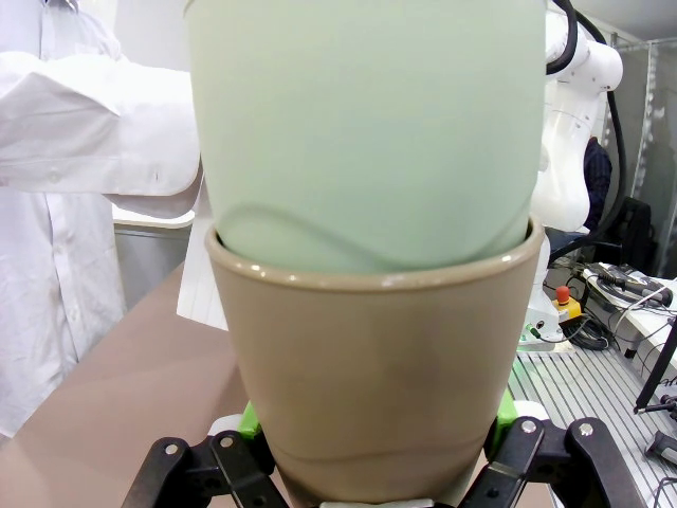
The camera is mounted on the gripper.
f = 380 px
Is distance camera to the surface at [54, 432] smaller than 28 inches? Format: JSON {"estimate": true}
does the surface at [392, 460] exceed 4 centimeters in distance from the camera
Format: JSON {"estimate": true}
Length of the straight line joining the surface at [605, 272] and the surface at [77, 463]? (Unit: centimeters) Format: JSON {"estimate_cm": 135.1}
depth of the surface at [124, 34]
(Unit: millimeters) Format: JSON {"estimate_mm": 1451}
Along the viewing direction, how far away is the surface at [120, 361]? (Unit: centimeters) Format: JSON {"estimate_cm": 46.3}
